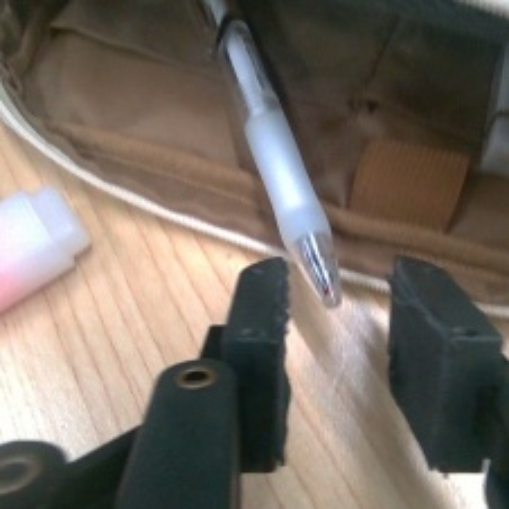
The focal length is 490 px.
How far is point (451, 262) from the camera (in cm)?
12.0
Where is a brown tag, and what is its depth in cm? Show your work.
Pixel: (411, 174)
Edge pixels: (357, 173), (459, 193)
Size in the image = √((459 − 357)² + (193 − 173)²) = 104 px
Actual size ≈ 2.6 cm
Depth = focal length × actual size ÷ size in the image = 490 × 2.6 ÷ 104 = 12.2 cm
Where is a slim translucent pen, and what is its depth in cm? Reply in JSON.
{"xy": [302, 224], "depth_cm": 9.7}
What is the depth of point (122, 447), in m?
0.064
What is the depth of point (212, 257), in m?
0.134
